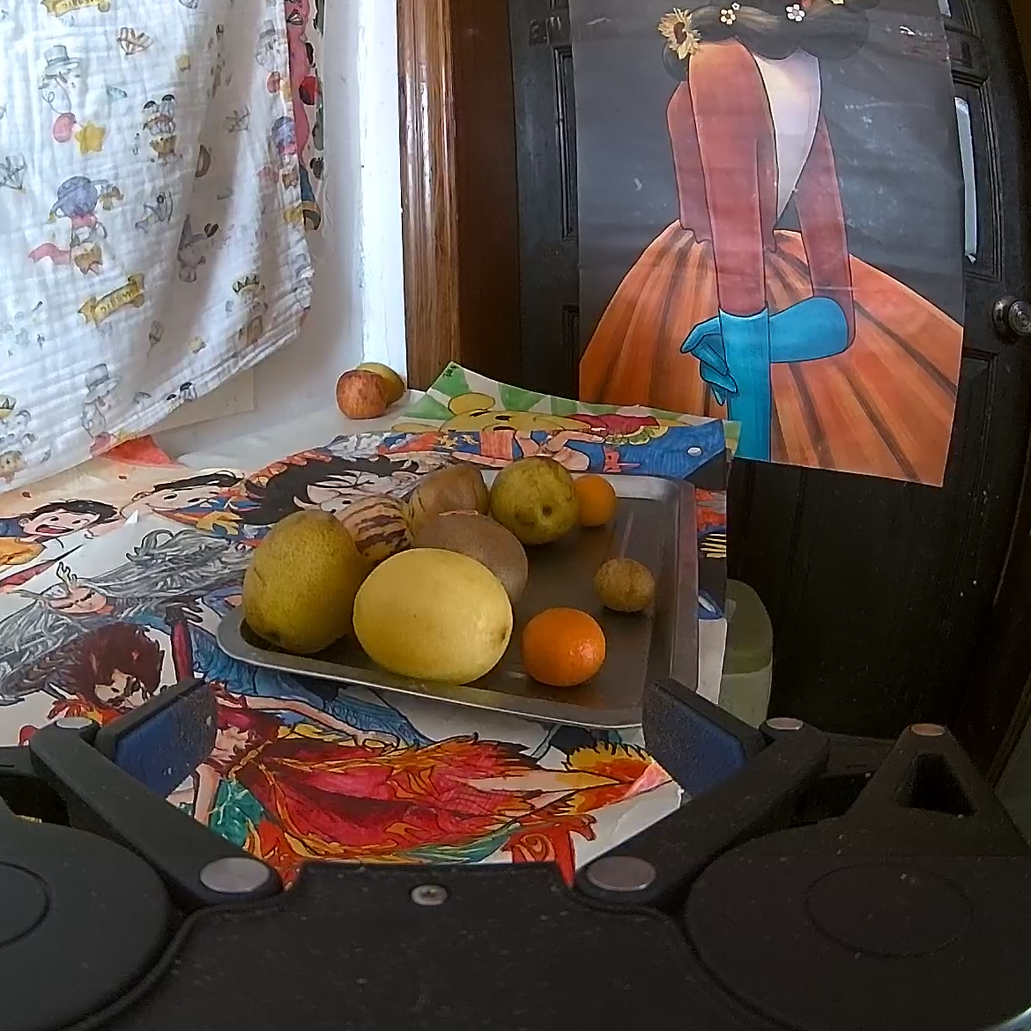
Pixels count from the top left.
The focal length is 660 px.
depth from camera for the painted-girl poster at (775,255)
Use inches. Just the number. 30.7
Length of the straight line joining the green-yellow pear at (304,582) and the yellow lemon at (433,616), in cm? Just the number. 6.2
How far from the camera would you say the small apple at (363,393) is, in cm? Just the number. 75.3
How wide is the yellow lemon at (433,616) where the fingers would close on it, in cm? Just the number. 6.1
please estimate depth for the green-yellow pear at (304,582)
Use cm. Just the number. 26.8
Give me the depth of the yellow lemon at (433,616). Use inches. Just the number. 9.3
